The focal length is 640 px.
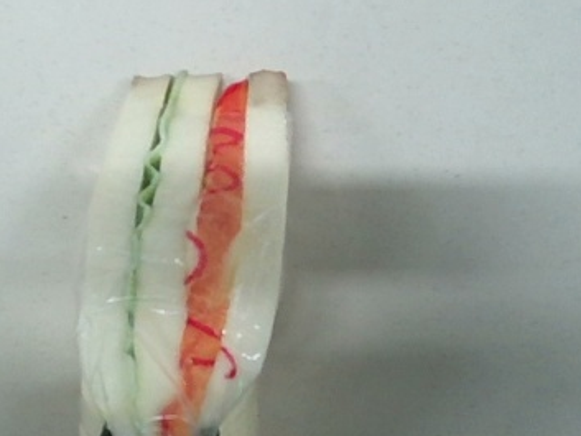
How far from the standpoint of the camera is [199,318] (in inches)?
5.32

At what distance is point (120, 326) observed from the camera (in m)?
0.133

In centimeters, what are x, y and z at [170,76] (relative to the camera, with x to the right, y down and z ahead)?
(-3.6, -4.2, 18.6)

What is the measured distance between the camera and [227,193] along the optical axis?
0.152m

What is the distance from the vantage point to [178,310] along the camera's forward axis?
5.31 inches

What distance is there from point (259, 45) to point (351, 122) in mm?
36

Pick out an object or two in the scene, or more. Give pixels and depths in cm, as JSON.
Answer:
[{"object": "cream tray", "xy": [473, 33], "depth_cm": 19.4}, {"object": "sandwich", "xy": [188, 267], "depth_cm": 14.0}]

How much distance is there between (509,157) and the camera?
7.97 inches

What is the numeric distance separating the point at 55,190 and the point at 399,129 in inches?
4.24

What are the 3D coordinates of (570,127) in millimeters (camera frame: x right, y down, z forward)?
(83, -27, 202)

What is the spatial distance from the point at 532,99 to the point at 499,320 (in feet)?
0.228

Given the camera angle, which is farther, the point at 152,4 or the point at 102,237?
the point at 152,4

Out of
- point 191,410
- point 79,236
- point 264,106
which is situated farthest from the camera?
point 79,236

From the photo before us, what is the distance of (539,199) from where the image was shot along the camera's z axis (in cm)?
20.6

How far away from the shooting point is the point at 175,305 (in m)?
0.135

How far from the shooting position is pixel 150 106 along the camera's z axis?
173mm

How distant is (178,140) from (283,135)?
0.089ft

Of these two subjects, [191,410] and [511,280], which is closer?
[191,410]
